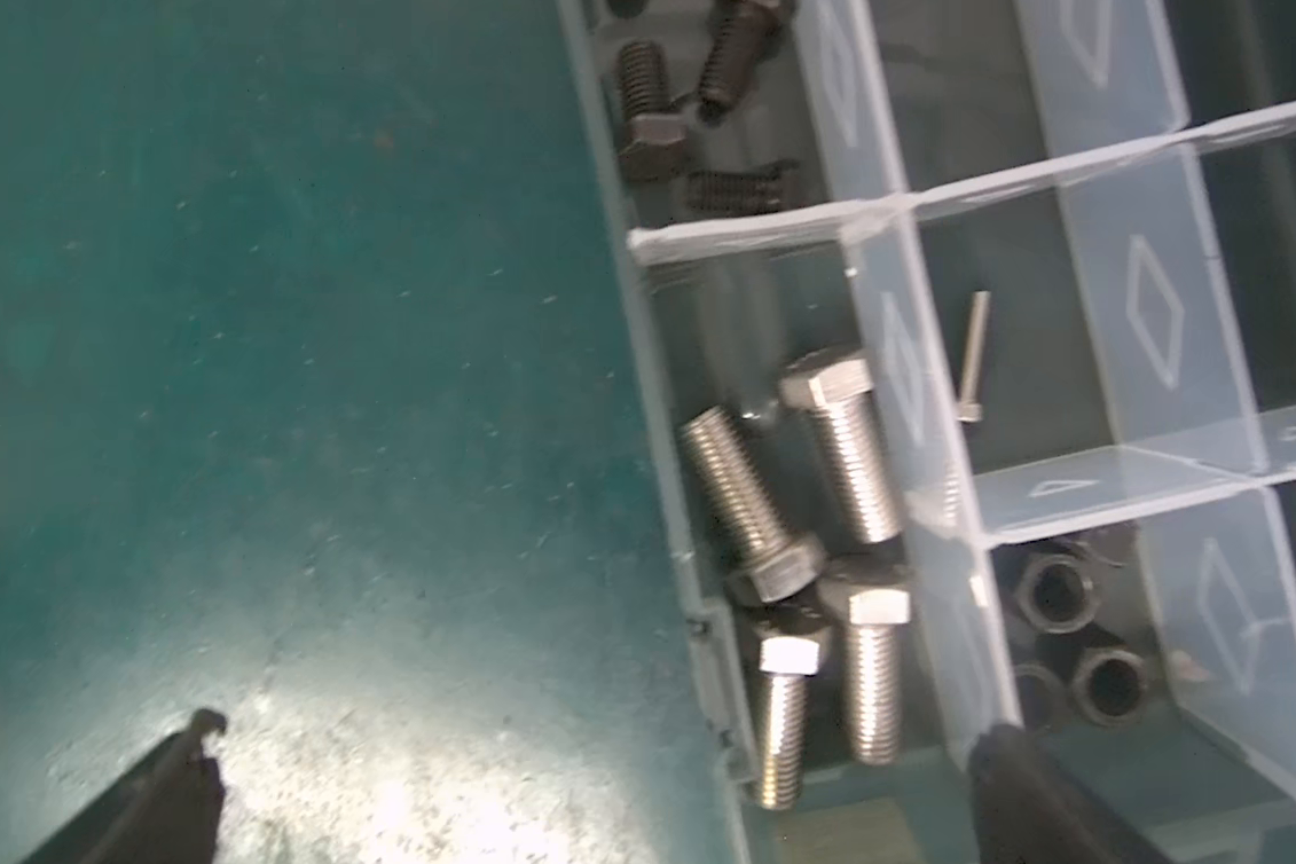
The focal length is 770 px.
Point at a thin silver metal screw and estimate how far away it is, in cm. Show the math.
Position in the image: (982, 297)
Endpoints: (969, 422), (978, 291)
Span in the image = sqrt((978 - 969)**2 + (422 - 291)**2) = 131 px
Real span ~ 3.6 cm
Distance from the camera = focal length * real span / span in the image = 770 * 3.6 / 131 = 21.2 cm
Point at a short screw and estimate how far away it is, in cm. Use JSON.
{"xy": [753, 6], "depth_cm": 21.5}
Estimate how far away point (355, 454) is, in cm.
23.9
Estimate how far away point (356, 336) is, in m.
0.240
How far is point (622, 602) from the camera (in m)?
0.233
